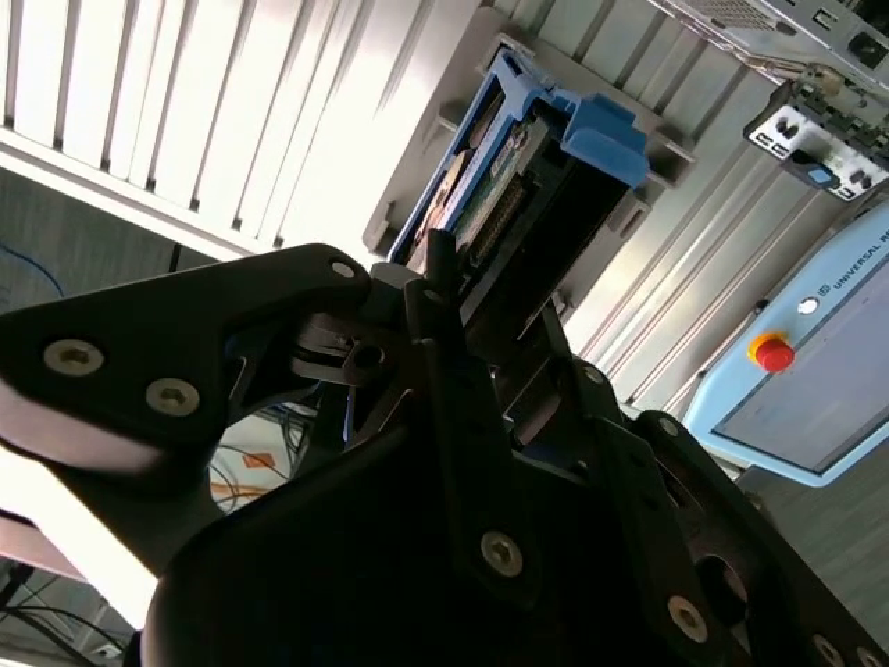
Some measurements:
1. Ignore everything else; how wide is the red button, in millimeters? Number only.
31
